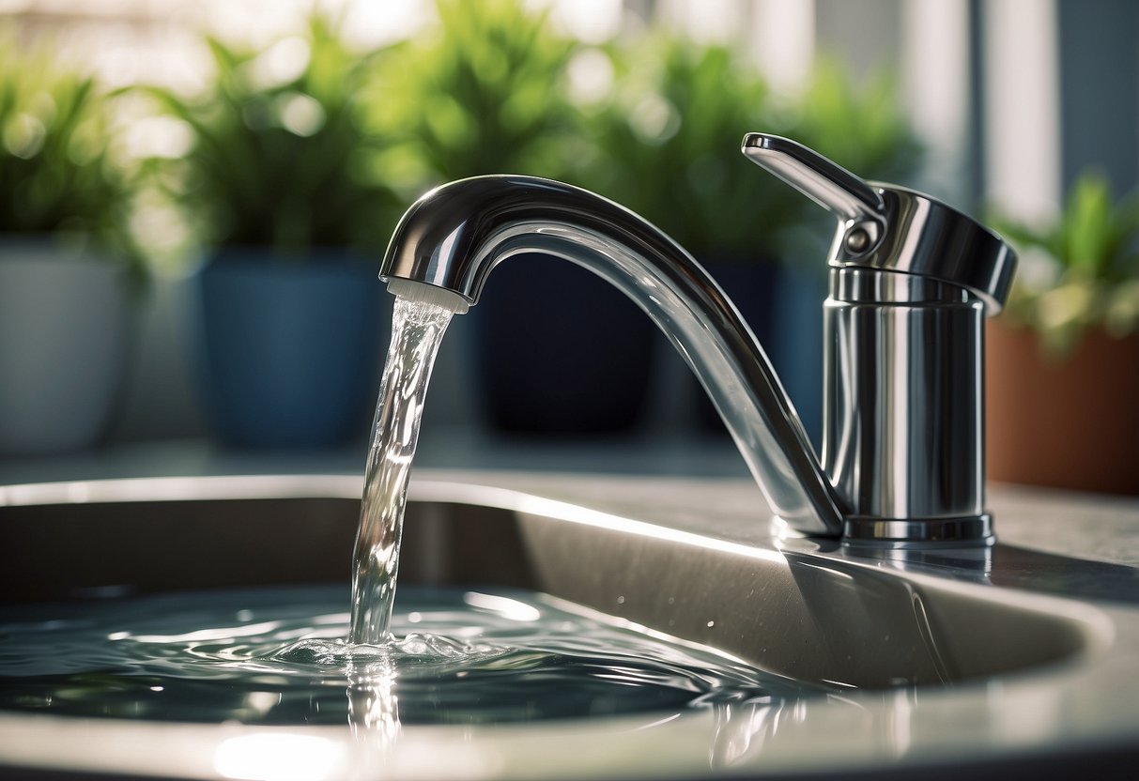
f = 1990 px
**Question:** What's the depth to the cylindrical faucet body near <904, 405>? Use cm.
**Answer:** 66 cm

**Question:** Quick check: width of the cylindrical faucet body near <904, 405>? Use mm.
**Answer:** 53 mm

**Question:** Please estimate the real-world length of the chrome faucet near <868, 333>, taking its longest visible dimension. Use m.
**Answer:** 0.20 m

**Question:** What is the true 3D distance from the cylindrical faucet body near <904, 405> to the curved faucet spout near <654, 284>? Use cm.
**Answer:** 10 cm

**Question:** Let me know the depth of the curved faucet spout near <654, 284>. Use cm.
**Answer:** 64 cm

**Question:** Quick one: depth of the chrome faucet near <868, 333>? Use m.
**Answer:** 0.67 m

